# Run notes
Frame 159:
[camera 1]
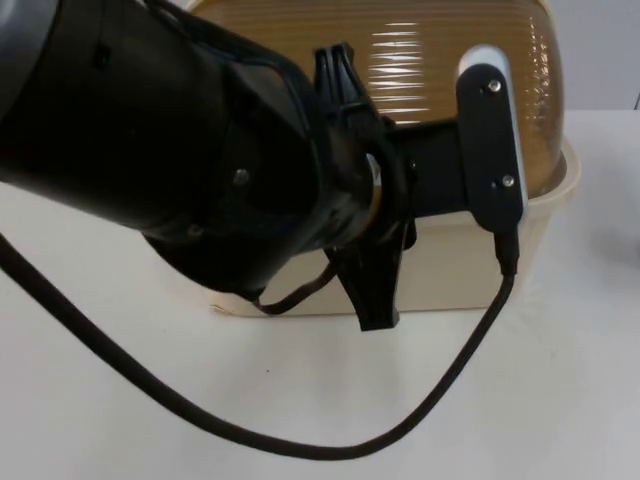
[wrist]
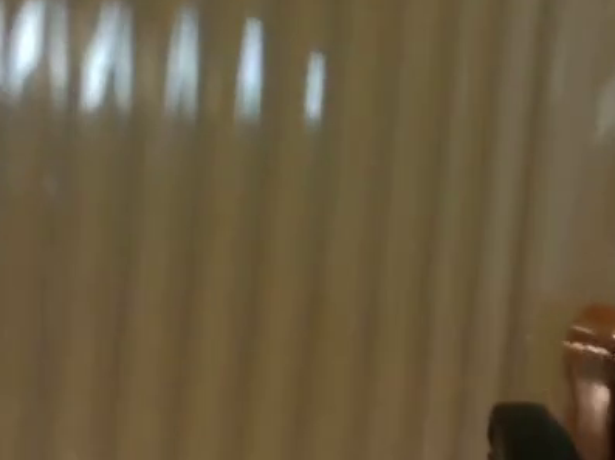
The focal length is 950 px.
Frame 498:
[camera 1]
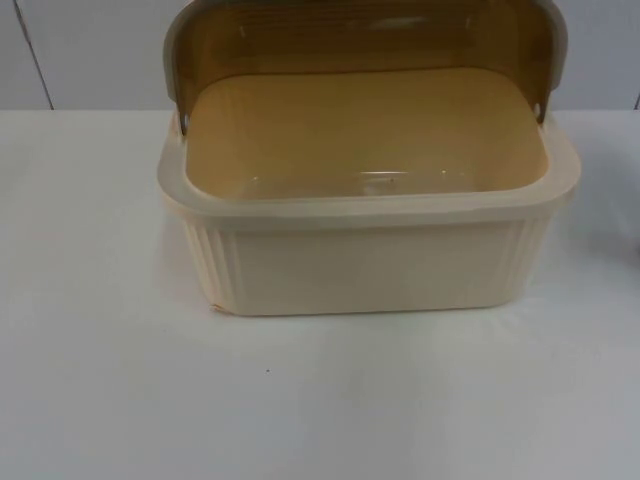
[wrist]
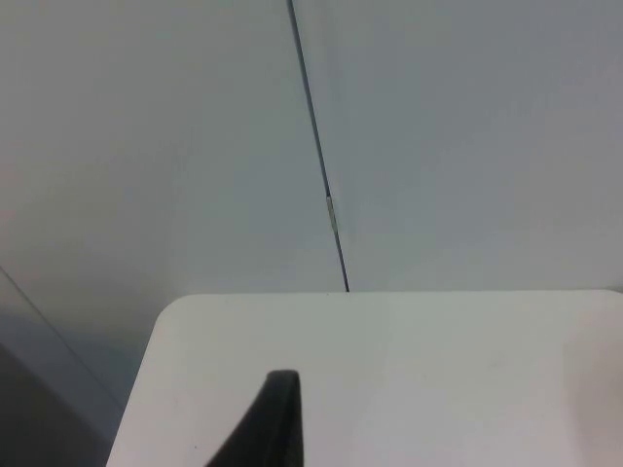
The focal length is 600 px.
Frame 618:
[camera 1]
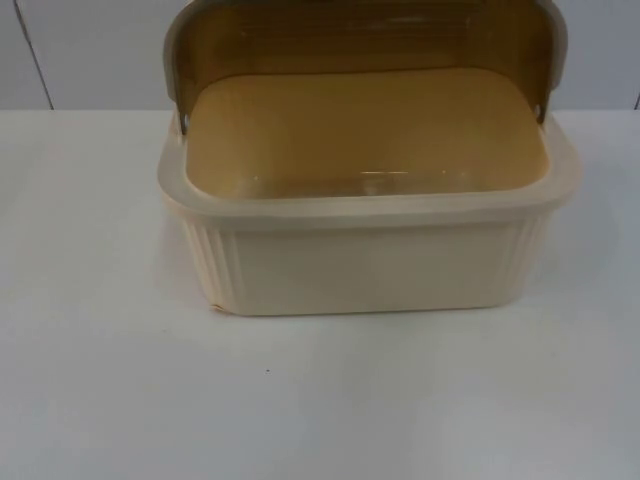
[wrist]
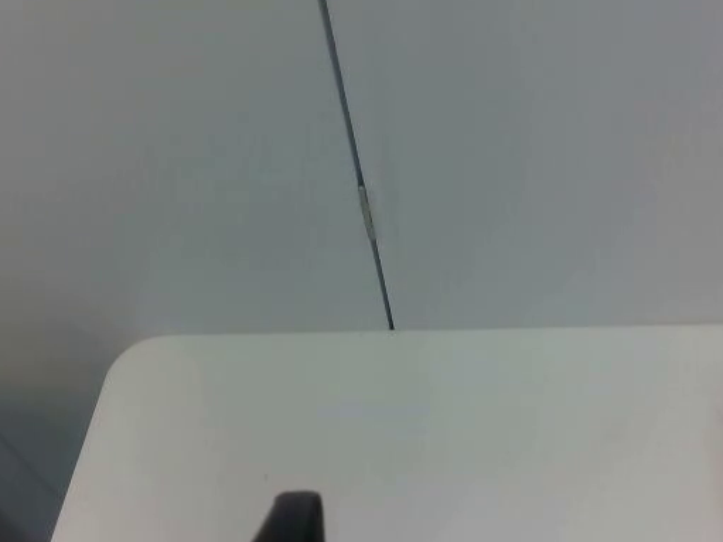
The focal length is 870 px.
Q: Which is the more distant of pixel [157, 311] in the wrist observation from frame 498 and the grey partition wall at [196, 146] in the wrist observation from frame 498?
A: pixel [157, 311] in the wrist observation from frame 498
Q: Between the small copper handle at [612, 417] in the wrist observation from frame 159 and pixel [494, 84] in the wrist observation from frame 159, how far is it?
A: 5.6 centimeters
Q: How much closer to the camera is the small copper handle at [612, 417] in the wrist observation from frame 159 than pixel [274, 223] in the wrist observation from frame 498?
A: 44.2 centimeters
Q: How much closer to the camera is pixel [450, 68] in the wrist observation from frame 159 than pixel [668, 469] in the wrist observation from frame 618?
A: 36.9 centimeters
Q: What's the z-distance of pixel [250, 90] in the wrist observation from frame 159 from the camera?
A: 15.8 centimeters
